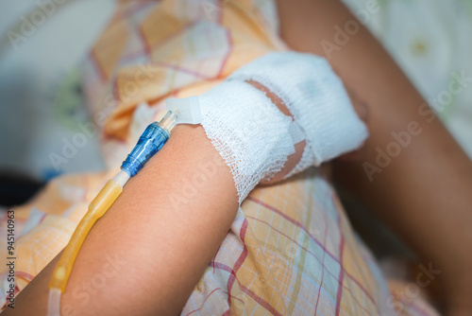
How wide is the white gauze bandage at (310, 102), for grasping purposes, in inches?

The white gauze bandage at (310, 102): about 2 inches.

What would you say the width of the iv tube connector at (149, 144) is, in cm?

1 centimeter wide.

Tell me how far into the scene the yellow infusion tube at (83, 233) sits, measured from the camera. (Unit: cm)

23 centimeters or so.

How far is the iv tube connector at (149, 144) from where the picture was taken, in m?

Around 0.25 meters.

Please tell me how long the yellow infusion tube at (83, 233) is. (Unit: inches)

It's about 2 inches long.

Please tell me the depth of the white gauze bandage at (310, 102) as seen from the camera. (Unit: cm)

Looks like 29 centimeters.

